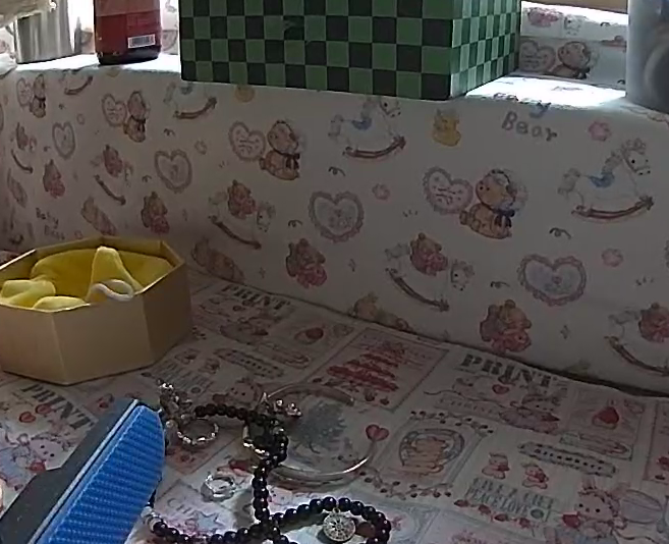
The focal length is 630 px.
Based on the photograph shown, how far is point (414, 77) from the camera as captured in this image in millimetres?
289

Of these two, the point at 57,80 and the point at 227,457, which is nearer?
the point at 227,457

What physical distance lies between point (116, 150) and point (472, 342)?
301 millimetres

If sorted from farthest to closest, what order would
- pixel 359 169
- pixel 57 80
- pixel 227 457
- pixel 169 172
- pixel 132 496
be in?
pixel 57 80, pixel 169 172, pixel 359 169, pixel 227 457, pixel 132 496

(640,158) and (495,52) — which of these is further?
(495,52)

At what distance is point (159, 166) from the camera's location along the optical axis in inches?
17.13

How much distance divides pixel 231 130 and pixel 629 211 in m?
0.243

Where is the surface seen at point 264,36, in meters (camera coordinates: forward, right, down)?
(0.323, -0.041, -0.127)

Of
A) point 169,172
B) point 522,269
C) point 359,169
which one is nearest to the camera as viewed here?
point 522,269

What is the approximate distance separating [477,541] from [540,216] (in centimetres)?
16.7

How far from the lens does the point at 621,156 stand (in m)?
0.274

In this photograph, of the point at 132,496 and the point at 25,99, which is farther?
the point at 25,99

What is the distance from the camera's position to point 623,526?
215 mm

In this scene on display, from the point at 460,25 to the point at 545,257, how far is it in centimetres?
12.6

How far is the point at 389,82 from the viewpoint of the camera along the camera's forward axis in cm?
29.7

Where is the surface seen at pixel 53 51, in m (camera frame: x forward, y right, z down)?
(0.543, -0.282, -0.206)

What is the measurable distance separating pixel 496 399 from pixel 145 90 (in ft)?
1.018

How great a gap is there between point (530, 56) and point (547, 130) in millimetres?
120

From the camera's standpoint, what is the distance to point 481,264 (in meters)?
0.334

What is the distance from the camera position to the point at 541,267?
1.030ft

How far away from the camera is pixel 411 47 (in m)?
0.284

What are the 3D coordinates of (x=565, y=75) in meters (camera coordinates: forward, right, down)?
(0.373, 0.149, -0.127)

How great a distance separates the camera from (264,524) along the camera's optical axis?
8.74 inches
